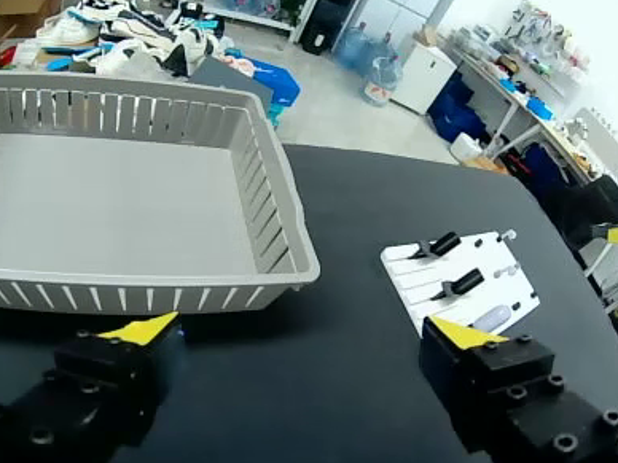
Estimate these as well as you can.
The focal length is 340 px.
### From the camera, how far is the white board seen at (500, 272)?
18.1 inches from the camera.

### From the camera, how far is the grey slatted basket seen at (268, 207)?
12.3 inches from the camera.

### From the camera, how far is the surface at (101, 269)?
9.9 inches from the camera.

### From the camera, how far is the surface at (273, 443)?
8.7 inches from the camera.

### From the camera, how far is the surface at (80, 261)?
9.6 inches from the camera.

